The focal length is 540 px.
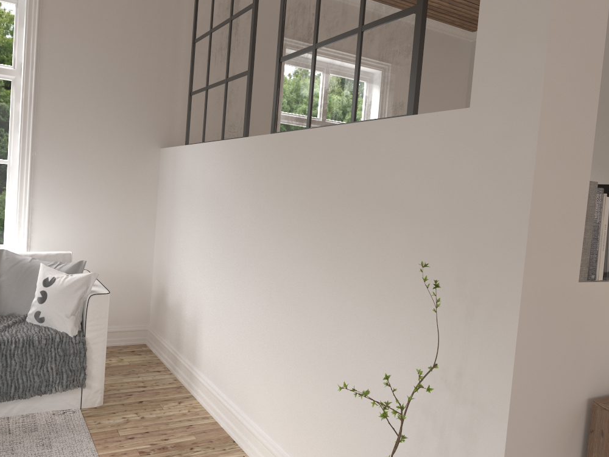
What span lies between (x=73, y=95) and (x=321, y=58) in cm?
223

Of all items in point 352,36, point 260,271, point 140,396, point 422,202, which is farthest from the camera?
point 140,396

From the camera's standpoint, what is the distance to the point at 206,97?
145 inches

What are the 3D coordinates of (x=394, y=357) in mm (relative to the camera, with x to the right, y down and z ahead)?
(290, 415, 1733)

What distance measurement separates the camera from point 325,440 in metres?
2.06

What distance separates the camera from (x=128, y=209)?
4098mm

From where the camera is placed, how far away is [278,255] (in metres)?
2.45

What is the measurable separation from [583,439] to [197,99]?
3.18m

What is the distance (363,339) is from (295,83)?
1.34 m

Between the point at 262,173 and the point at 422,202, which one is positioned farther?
the point at 262,173

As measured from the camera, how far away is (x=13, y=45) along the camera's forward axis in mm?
3785

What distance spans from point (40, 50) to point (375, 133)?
2901 millimetres

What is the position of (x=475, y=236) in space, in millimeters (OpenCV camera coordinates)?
(464, 21, 1469)

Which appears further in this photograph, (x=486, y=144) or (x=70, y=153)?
(x=70, y=153)

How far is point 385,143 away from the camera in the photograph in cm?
181

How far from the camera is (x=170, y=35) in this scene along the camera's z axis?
414 centimetres

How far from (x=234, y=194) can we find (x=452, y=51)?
370 cm

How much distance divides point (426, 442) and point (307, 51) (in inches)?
69.5

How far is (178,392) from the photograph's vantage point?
3297 mm

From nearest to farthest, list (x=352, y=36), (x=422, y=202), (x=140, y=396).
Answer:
(x=422, y=202)
(x=352, y=36)
(x=140, y=396)

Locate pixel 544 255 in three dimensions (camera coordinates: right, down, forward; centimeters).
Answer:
(61, 7, 137)

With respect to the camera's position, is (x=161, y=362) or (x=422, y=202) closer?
(x=422, y=202)

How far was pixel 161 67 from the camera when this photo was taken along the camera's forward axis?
4125 mm
